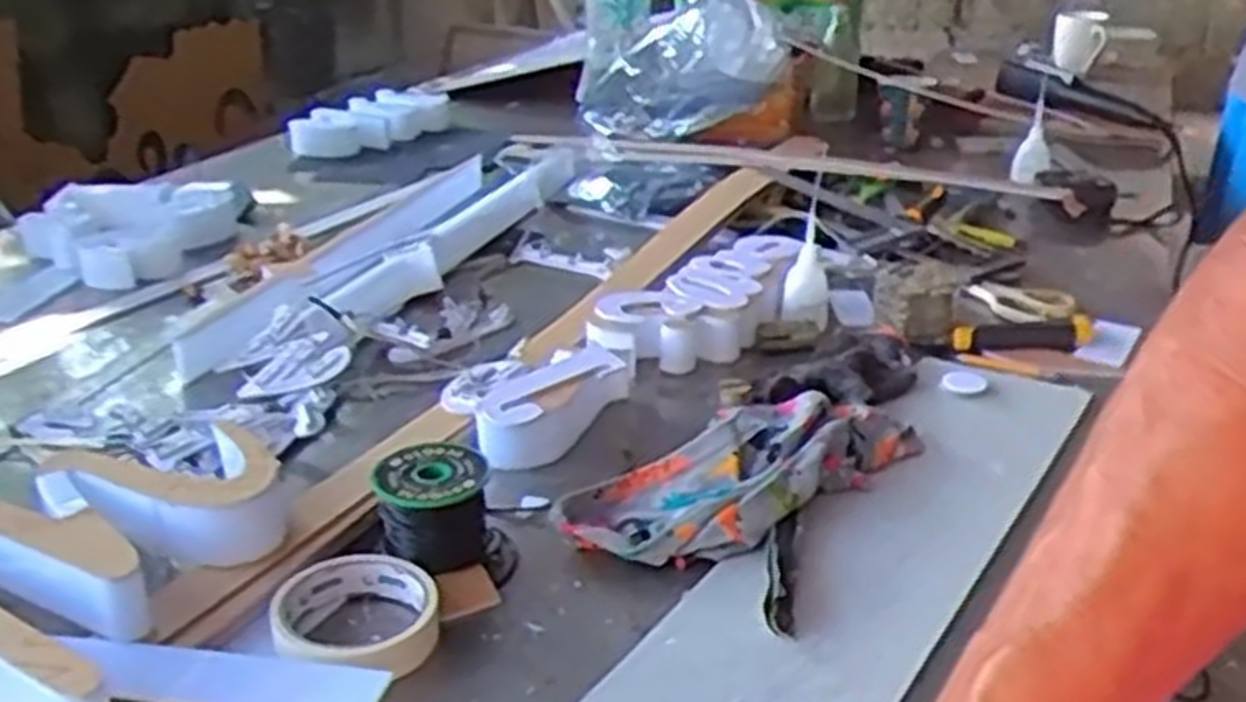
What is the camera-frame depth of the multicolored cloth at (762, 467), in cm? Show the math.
Opposite edges: (554, 520), (922, 446)
Real size parallel to the image plane ≈ 24.9 cm
Apparent size = √((922 - 554)² + (520 - 446)²) = 375 px
Focal length ≈ 1150 px
Depth = focal length · real size / apparent size = 1150 · 24.9 / 375 = 76.4 cm
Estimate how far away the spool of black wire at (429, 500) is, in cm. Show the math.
Opposite edges: (432, 442), (432, 574)
Real size parallel to the image plane ≈ 7.9 cm
Apparent size = 574 - 442 = 132 px
Depth = focal length · real size / apparent size = 1150 · 7.9 / 132 = 68.8 cm
